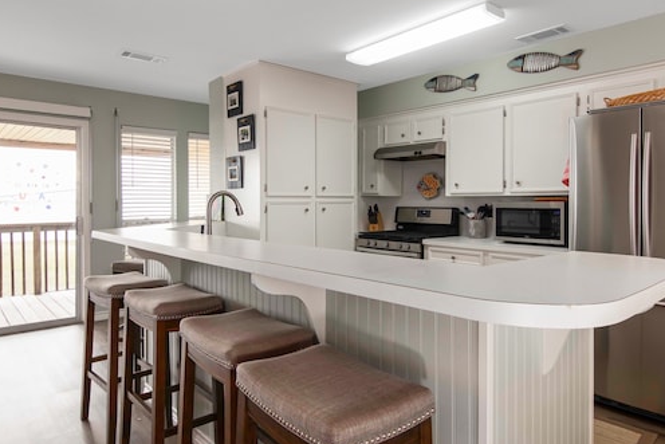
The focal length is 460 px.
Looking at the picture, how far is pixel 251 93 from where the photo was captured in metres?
4.10

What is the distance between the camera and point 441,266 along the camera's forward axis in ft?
4.21

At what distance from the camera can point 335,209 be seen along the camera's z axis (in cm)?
462

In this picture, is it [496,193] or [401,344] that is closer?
[401,344]

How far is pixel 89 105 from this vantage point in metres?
4.88

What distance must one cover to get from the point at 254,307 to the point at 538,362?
117cm

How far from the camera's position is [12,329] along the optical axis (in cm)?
451

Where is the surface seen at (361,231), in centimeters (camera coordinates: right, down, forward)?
(32, 11, 508)

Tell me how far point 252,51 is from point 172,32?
649 millimetres

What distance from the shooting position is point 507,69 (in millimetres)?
3757

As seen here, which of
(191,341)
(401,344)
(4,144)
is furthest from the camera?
(4,144)

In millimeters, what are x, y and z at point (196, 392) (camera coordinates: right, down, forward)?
(-691, 869, 2346)

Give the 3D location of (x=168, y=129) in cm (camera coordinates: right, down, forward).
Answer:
(-190, -107, 542)

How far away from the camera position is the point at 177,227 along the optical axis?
10.7ft

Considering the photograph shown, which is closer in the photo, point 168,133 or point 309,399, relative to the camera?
point 309,399

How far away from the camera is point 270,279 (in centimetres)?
152

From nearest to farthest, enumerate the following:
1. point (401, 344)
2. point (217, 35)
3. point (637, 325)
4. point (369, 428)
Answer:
point (369, 428), point (401, 344), point (637, 325), point (217, 35)

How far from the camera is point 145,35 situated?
3.41 metres

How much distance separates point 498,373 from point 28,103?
4972 millimetres

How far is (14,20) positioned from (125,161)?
83.1 inches

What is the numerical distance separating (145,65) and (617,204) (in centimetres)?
386

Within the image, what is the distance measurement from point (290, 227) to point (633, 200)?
8.85ft
